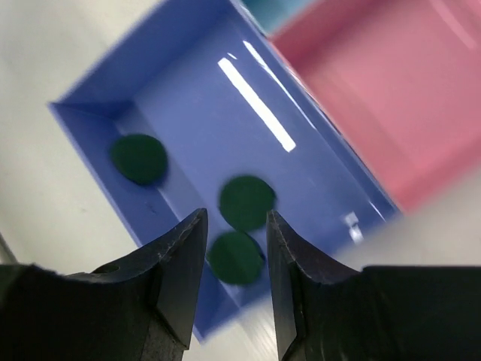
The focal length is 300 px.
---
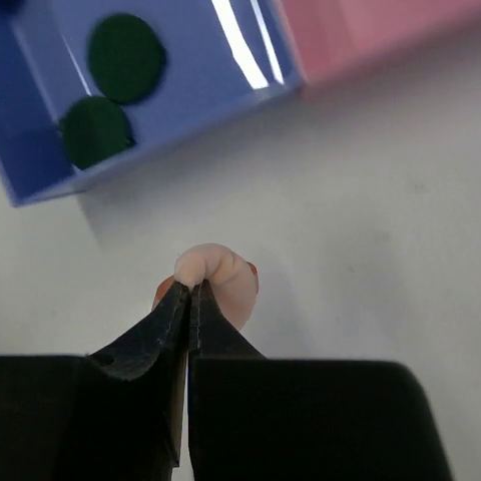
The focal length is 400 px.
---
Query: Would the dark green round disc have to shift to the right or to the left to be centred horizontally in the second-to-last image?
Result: right
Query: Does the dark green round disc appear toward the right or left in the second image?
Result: left
